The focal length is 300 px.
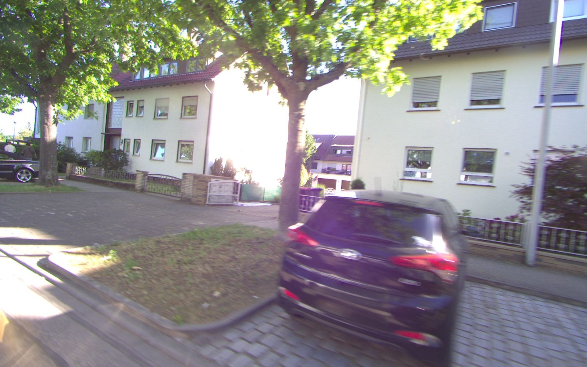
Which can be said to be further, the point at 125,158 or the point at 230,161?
the point at 125,158

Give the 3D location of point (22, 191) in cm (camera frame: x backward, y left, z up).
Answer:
(-1058, 956, -1)

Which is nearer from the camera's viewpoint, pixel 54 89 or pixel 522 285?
pixel 522 285

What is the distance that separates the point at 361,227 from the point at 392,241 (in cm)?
30

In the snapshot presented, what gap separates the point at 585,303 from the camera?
4.52 meters

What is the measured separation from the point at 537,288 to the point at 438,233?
150 inches

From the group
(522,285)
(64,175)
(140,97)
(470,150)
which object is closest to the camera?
(522,285)

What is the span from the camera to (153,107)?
21543 millimetres

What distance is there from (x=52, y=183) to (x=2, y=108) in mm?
9593

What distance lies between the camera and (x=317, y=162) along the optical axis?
60.4 m

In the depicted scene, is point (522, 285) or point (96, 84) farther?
point (96, 84)

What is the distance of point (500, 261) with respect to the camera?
6.56 meters

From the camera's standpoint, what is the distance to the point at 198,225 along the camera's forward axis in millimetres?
7896

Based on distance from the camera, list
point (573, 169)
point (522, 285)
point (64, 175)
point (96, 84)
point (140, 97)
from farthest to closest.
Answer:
point (140, 97) > point (64, 175) > point (96, 84) > point (573, 169) > point (522, 285)

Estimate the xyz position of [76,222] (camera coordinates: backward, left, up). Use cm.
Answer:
(-697, 504, -68)

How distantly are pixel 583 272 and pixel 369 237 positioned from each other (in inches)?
250

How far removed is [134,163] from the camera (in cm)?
2249

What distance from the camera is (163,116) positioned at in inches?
891

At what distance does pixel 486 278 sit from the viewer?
17.2ft

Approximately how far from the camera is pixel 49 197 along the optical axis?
34.1 ft

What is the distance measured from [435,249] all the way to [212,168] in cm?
1760

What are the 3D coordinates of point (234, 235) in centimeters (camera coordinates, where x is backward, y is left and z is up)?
(-662, 134, -91)

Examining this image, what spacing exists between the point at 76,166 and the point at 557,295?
23104 mm
